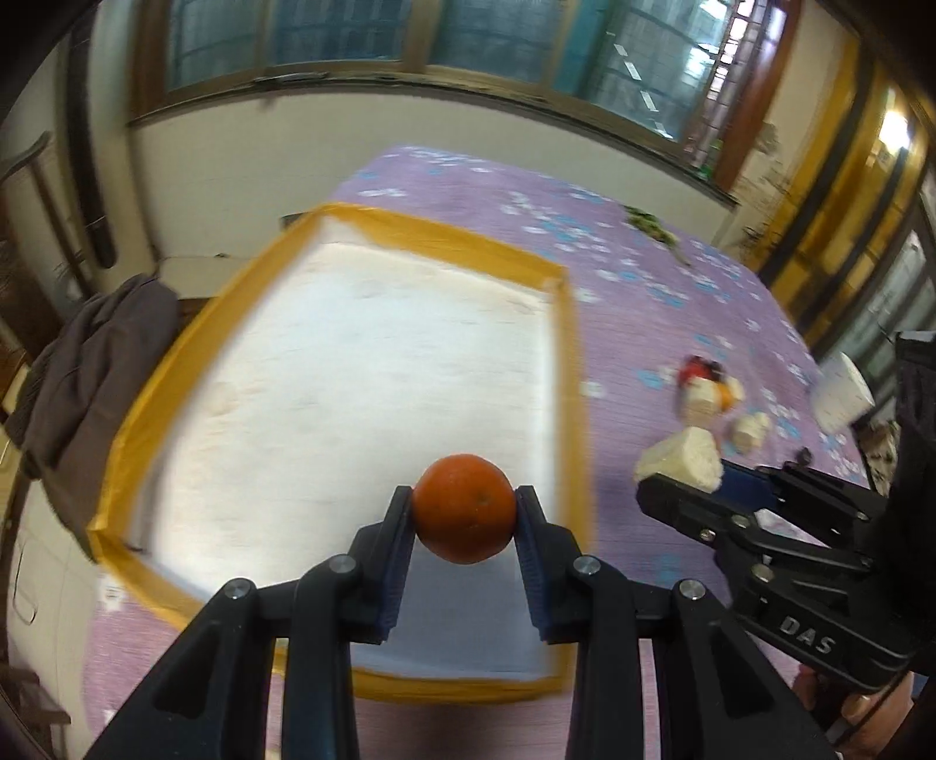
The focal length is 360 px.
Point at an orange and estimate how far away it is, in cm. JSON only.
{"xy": [463, 500], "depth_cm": 10.0}
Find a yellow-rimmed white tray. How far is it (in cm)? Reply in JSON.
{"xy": [378, 344], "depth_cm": 24.0}
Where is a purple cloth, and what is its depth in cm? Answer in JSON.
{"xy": [648, 312], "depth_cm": 35.7}
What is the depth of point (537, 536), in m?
0.088
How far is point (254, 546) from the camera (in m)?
0.145
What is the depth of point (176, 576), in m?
0.121
